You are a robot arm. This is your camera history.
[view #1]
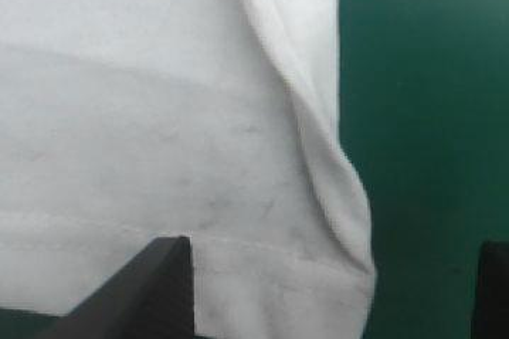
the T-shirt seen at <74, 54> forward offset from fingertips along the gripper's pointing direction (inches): 0.6
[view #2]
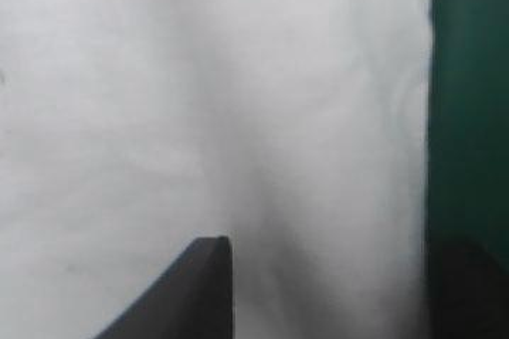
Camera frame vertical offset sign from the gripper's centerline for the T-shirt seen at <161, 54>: up
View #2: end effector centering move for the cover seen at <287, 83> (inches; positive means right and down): -0.3, -1.4
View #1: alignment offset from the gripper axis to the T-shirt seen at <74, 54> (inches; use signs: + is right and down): -1.8, -1.5
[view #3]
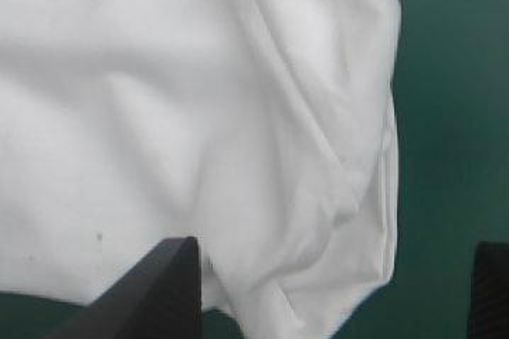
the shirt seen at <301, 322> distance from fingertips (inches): 5.2
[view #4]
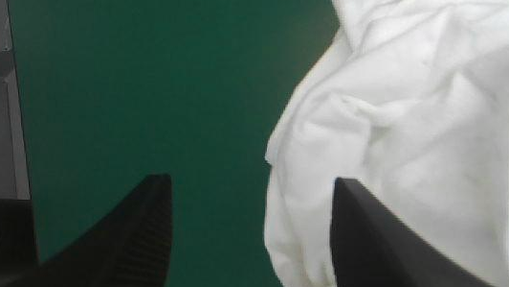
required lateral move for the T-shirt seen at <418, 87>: right
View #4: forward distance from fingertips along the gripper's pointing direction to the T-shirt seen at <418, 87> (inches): 3.8
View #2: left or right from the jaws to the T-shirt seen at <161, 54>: left
